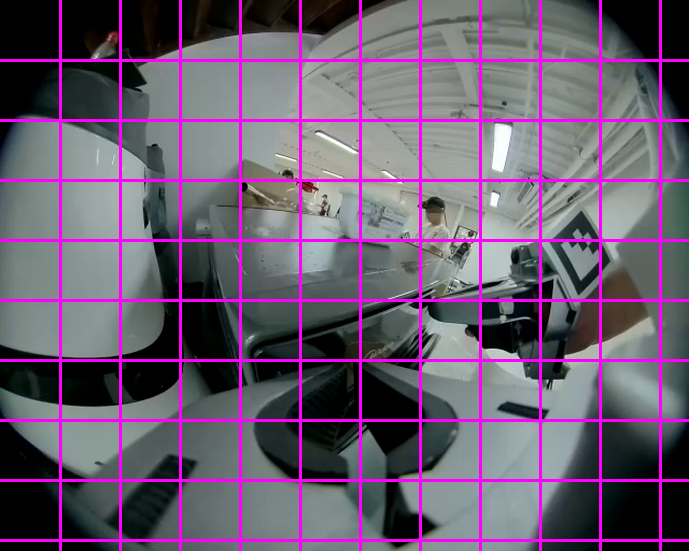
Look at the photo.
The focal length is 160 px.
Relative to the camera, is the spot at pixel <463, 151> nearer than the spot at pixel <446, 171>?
yes
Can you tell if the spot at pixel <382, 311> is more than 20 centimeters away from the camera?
no
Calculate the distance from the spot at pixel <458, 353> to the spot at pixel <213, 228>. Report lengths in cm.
~242.2 centimeters
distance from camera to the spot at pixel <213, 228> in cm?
~16.4 centimeters
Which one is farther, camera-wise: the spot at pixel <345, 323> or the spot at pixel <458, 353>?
the spot at pixel <458, 353>
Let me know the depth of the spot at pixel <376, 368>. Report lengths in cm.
~9.4 centimeters
